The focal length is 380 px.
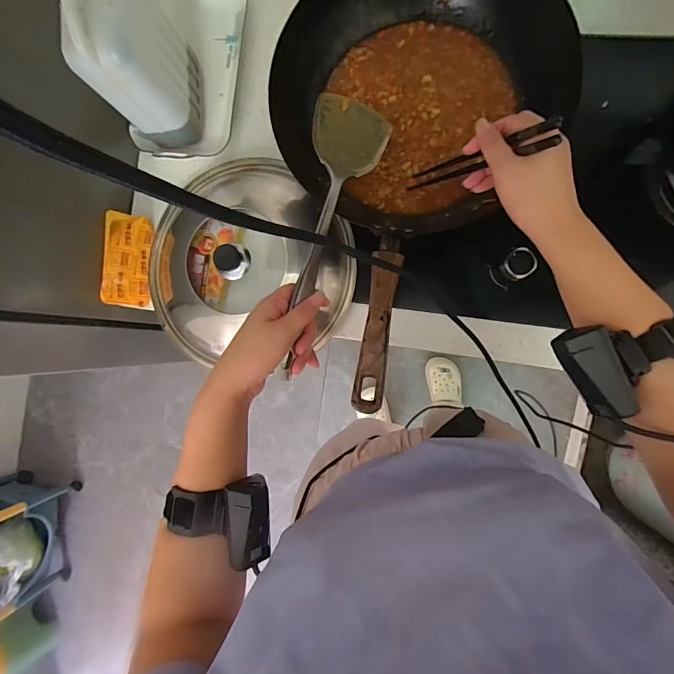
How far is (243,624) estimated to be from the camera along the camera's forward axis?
0.825ft

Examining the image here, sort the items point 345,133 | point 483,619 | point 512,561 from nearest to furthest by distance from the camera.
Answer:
point 483,619
point 512,561
point 345,133

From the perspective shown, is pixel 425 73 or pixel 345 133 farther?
pixel 425 73

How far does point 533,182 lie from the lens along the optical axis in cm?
30.4

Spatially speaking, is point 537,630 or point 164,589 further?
point 164,589

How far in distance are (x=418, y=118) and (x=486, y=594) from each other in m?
0.518

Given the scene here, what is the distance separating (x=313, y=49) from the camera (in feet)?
1.591

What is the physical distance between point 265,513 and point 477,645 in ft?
0.552

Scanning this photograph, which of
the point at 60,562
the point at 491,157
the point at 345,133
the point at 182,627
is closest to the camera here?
the point at 182,627

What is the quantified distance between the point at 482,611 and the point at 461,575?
0.077 feet

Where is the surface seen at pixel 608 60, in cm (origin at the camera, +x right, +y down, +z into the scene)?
(38.7, -39.4, 54.4)

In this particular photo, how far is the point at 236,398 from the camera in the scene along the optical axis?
1.042 feet

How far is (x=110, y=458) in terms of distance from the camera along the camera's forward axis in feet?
5.599

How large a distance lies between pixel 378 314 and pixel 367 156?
0.637 feet

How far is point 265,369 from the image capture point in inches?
12.99

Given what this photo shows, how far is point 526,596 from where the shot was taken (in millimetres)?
219

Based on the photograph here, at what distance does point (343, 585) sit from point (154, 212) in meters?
0.682

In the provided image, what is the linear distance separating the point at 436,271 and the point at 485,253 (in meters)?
0.101

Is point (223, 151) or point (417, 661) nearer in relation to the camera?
point (417, 661)

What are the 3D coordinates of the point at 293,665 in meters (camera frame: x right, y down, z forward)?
(-0.025, 0.185, 0.216)

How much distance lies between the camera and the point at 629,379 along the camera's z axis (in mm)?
279

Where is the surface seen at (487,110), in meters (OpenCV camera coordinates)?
(0.193, -0.291, 0.491)

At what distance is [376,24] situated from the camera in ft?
1.661
